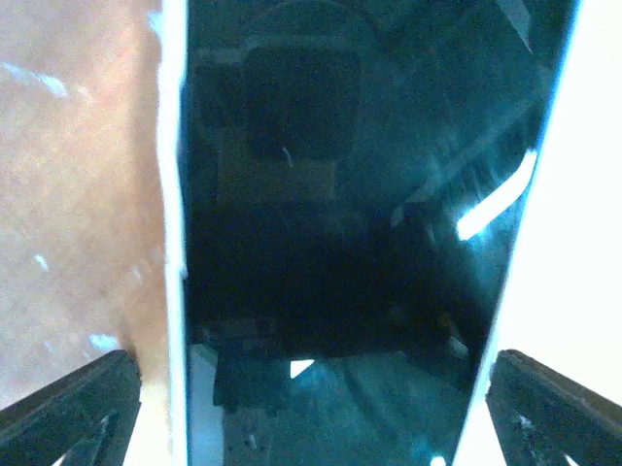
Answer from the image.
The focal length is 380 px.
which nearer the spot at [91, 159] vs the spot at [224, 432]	The spot at [91, 159].
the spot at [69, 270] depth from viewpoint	8.8 cm.
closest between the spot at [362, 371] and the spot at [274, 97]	The spot at [274, 97].
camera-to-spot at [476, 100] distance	8.3 cm.
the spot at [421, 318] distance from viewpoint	9.8 cm.
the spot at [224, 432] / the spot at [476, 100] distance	10.5 cm.
